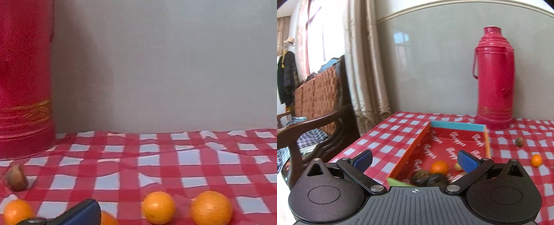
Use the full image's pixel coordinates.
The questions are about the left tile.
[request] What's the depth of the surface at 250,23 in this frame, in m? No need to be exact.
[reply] 0.56m.
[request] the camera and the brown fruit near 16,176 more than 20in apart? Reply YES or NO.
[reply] NO.
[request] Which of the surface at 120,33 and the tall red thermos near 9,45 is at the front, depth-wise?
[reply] The tall red thermos near 9,45.
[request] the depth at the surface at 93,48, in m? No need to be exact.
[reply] 0.57m.
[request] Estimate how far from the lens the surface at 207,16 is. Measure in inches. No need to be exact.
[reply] 22in.
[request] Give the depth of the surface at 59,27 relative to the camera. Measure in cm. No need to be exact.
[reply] 56cm.
